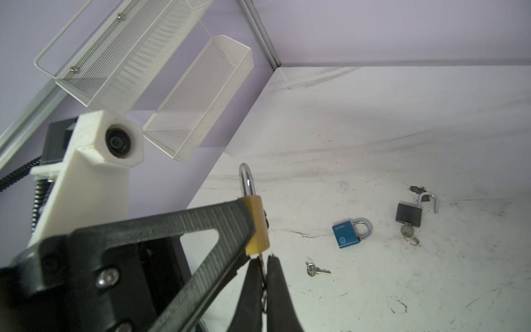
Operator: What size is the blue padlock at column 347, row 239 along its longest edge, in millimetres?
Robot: 63mm.
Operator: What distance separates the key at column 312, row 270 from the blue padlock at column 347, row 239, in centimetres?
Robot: 8.6cm.
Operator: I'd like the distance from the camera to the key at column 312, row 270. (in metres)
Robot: 0.348m.
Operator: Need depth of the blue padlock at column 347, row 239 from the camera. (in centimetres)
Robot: 33.0cm.
